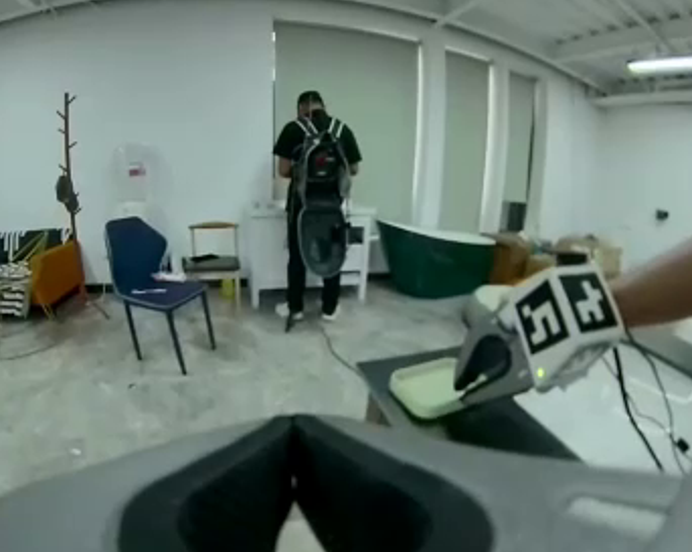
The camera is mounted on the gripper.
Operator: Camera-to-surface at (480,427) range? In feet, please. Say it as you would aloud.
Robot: One foot.
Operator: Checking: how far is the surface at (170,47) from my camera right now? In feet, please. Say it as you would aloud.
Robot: Six feet.
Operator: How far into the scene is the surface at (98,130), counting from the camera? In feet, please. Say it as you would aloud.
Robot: Six feet.
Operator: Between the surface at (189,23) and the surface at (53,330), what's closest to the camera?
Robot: The surface at (53,330).
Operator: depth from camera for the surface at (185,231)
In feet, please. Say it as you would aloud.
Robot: Eight feet.
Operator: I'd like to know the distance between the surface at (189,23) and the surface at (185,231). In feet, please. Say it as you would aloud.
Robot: Six feet.
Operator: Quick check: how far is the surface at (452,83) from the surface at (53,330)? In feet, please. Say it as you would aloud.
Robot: Fourteen feet.
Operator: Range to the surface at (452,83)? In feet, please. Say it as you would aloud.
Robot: Ten feet.
